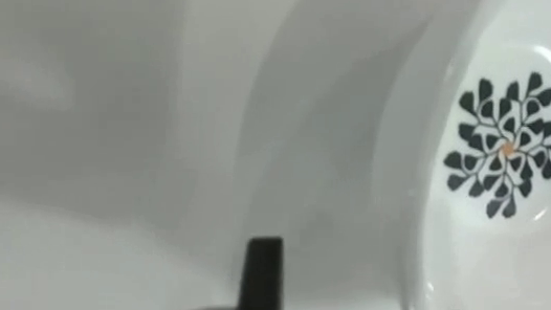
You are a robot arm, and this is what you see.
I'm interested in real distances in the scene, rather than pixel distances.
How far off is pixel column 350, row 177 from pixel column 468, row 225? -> 0.044 meters
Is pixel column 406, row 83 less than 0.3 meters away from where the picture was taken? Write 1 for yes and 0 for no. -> 1
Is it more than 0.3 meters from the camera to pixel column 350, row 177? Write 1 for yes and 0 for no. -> 0
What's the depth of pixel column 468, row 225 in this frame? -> 0.220 meters
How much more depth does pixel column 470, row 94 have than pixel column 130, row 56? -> 0.042 meters
